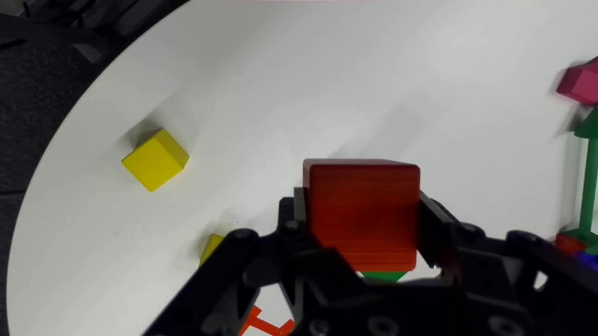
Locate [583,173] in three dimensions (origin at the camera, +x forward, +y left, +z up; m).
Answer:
(0.546, -0.451, -0.006)

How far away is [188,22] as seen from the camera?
1.264 ft

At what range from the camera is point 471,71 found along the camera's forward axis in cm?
46.0

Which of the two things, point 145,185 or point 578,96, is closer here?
point 145,185

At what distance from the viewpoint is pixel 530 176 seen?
531 millimetres

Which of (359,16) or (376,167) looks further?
(359,16)

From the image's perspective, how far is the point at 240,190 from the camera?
46.0 cm

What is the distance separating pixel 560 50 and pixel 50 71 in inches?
52.44

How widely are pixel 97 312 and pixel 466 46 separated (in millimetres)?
622

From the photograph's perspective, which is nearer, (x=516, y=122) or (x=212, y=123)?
(x=212, y=123)

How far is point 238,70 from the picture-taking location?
0.411m

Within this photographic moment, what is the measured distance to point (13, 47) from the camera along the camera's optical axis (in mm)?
1066

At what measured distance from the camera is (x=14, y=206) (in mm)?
1234

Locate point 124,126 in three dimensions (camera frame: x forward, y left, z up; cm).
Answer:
(41.3, 21.0, 5.2)

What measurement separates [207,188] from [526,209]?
1.631 feet

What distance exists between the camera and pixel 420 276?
1.839 feet

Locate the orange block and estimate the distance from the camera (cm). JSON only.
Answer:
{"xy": [363, 219], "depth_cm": 15.7}

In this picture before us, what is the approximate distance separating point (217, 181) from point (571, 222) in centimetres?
58.1
